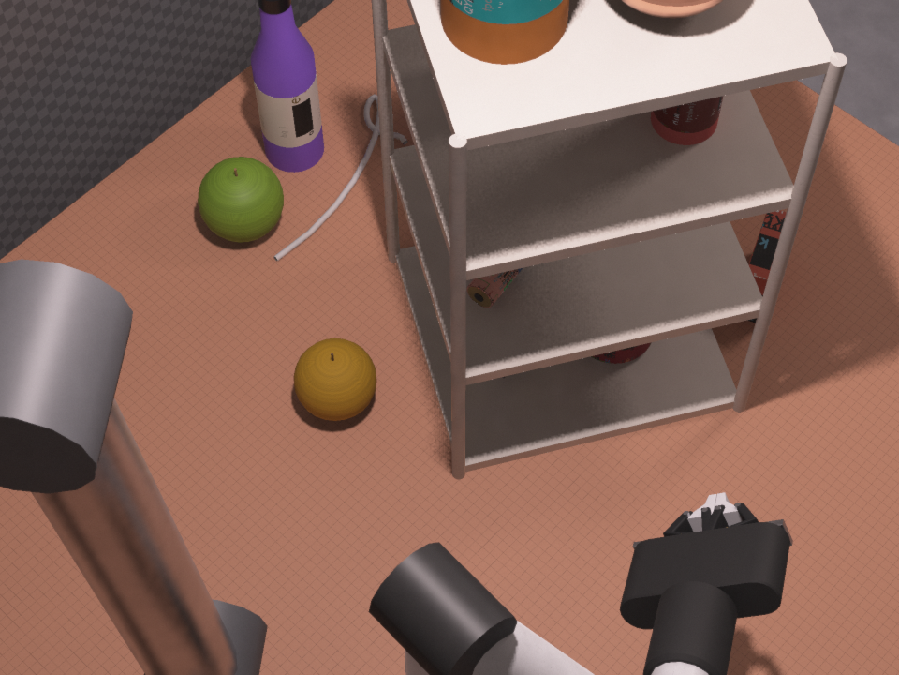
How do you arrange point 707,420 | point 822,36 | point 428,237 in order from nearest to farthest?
point 822,36 < point 428,237 < point 707,420

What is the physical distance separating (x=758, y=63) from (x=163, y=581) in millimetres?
520

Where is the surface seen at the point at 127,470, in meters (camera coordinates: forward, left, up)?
(0.923, 0.176, -0.073)

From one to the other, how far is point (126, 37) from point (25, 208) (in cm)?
21.9

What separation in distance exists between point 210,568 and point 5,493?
0.664 feet

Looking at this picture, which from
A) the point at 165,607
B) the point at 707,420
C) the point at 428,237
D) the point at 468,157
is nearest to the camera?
the point at 165,607

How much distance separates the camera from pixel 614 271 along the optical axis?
1.425m

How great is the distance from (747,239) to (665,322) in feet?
0.934

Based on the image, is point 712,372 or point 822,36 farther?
point 712,372

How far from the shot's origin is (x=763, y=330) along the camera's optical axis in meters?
1.424

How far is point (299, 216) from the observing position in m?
1.664

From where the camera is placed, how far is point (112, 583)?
1.002 meters

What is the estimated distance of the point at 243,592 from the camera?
1.455m

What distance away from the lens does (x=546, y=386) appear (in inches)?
60.87

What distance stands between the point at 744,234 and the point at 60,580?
0.723 meters

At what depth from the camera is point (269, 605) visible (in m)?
1.449

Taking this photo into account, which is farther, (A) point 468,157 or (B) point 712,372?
(B) point 712,372

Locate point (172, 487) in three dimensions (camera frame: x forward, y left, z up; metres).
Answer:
(1.509, 0.248, -0.134)

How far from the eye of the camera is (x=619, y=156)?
1293 millimetres

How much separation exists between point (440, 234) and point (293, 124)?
0.852ft

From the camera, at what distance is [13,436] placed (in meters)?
0.818

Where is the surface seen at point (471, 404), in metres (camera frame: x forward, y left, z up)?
(1.537, -0.020, -0.061)
